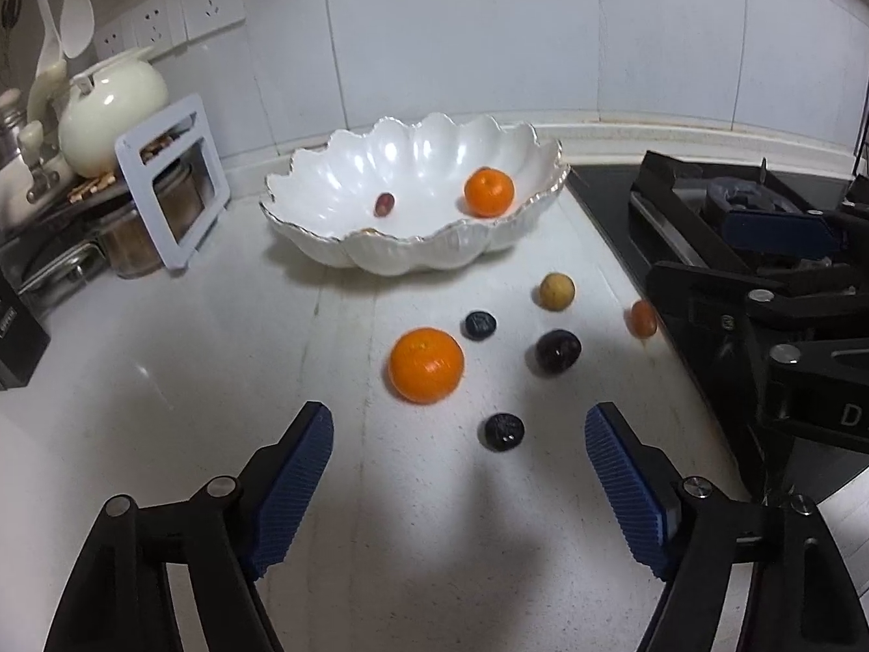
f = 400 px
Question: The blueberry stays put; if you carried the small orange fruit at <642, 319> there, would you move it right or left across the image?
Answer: Left

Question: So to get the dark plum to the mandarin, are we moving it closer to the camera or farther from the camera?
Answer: Farther

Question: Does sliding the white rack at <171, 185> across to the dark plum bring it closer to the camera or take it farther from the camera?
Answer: Closer

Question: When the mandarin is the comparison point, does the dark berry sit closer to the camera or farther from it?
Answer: Closer

